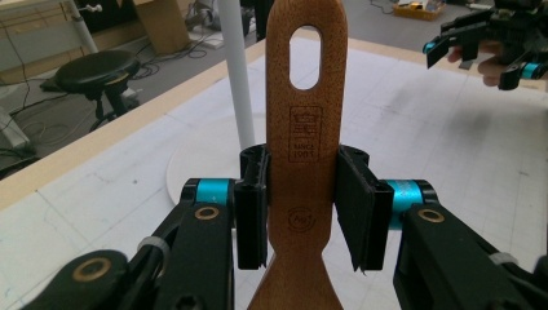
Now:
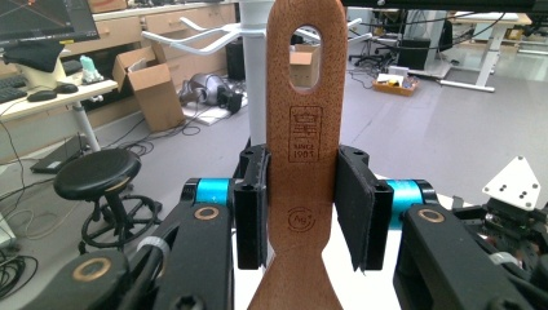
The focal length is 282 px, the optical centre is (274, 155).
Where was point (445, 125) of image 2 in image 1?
hidden
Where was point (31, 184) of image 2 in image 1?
[42, 100]
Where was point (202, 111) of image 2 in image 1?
[208, 35]
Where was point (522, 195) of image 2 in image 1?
out of view
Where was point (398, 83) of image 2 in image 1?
[422, 5]
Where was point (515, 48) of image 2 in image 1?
out of view
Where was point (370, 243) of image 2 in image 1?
on the gripper
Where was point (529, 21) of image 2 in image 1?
out of view
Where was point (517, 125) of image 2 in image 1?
out of view
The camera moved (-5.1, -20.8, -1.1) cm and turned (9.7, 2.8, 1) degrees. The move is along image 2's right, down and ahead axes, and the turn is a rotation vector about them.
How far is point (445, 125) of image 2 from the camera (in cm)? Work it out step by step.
Same point in image 1: hidden, so can't triangulate
Depth ≈ 224.7 cm
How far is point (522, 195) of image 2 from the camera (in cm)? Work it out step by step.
Same point in image 1: out of view, so can't triangulate
Depth ≈ 35.8 cm
